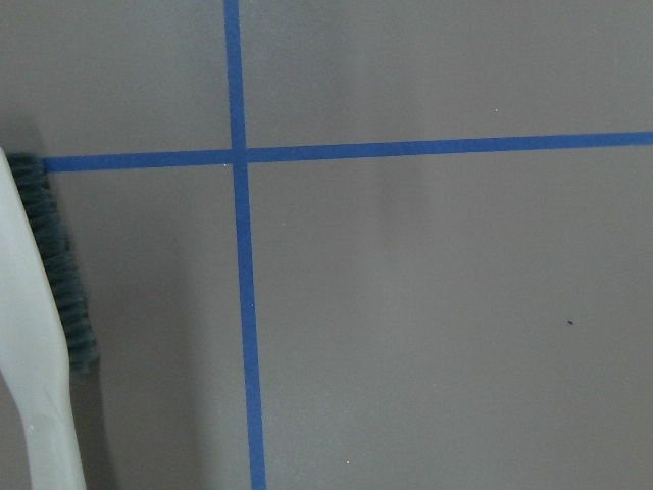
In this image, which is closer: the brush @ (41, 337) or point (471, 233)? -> the brush @ (41, 337)
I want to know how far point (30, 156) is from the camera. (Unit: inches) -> ~11.8 in
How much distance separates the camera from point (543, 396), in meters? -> ~0.343 m
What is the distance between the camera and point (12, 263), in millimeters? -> ~264 mm
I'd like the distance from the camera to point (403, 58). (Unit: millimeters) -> ~337 mm
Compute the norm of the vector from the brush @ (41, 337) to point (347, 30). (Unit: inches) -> ~10.9 in
